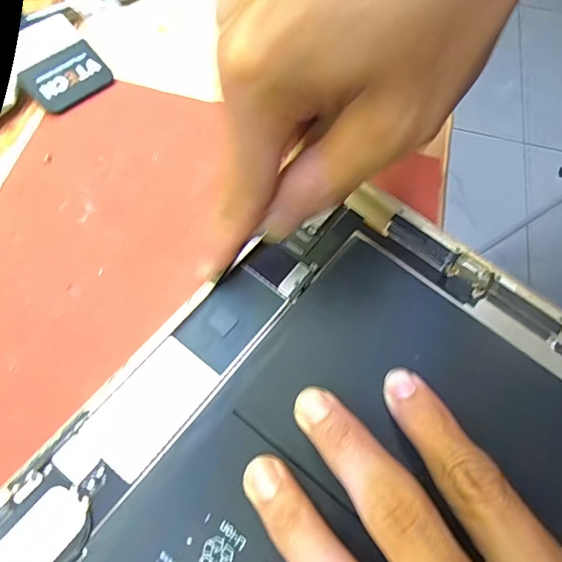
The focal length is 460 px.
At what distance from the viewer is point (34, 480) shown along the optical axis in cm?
15.2

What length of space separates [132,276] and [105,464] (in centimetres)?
7.2

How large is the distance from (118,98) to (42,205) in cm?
6.6

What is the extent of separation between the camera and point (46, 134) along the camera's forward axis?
0.709 feet

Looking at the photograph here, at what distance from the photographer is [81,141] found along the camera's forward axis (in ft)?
0.706

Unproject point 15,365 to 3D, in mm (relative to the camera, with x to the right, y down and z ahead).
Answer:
(-98, 31, 170)

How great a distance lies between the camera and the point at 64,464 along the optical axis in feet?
0.511

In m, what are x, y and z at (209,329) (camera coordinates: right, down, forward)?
(-0.028, 0.019, 0.180)

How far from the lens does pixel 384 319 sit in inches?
7.52

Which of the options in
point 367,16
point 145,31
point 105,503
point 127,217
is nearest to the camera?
point 367,16

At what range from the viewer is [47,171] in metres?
0.208

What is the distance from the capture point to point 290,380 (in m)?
0.175

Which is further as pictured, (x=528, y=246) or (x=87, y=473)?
(x=528, y=246)

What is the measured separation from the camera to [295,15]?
11.2 cm

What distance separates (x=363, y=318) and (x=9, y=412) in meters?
0.136

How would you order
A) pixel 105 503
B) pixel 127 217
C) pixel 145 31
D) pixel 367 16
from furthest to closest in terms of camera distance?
pixel 145 31
pixel 127 217
pixel 105 503
pixel 367 16

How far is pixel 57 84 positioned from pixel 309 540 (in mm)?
224

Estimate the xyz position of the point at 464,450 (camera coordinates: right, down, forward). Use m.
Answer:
(0.060, 0.055, 0.150)

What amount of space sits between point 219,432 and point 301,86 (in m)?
0.118

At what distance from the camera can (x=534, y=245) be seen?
3.441ft

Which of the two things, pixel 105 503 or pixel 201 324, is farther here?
pixel 201 324

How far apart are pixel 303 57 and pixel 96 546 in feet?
0.519

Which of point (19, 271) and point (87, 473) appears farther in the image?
point (19, 271)
